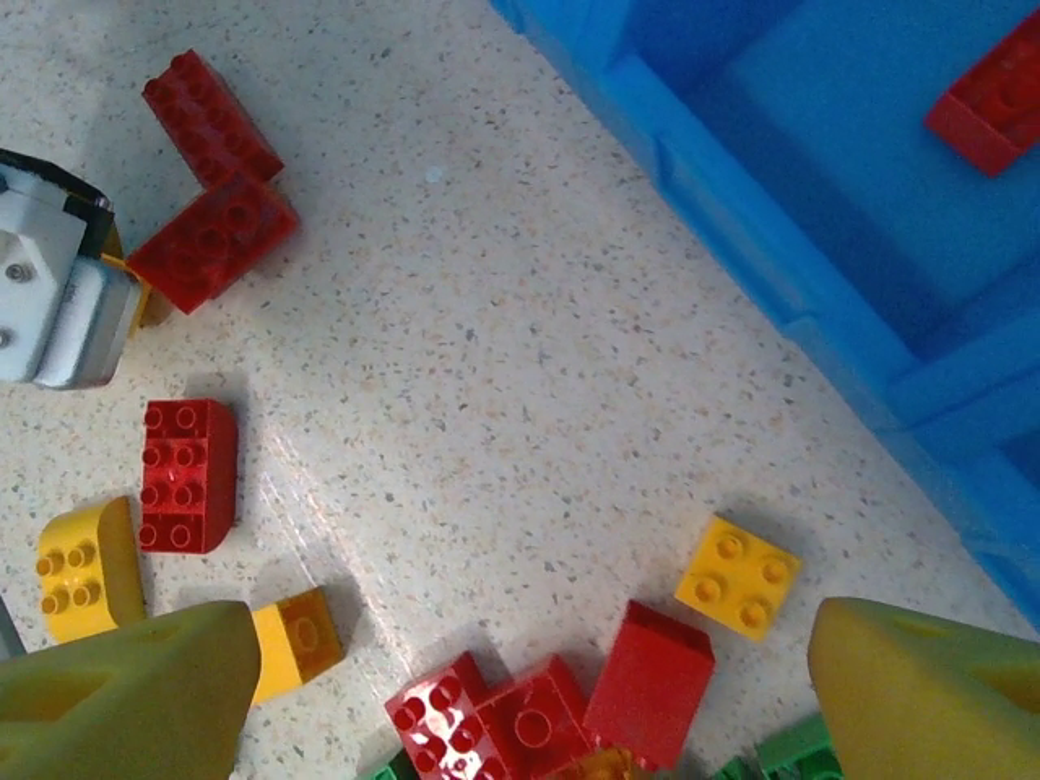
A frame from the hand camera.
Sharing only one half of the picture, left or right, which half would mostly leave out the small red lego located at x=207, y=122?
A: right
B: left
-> A: right
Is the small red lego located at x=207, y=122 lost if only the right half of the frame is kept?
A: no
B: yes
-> B: yes
